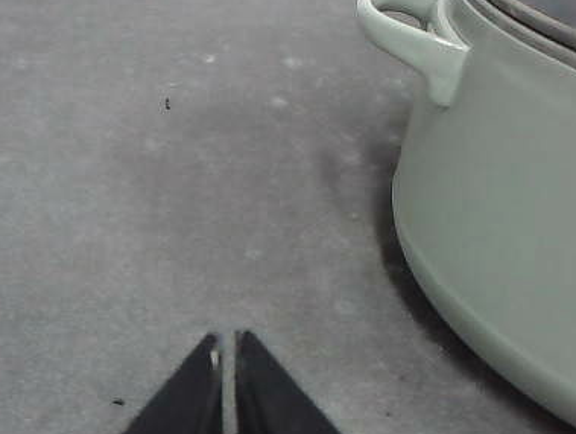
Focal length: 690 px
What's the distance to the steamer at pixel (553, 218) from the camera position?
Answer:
8.9 in
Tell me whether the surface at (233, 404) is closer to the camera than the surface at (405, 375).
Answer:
yep
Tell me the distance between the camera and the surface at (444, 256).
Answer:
10.8 in
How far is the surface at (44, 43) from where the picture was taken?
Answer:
20.9 in
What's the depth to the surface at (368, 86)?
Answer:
20.6 in
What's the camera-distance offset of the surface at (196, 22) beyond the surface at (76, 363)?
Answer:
13.1 in
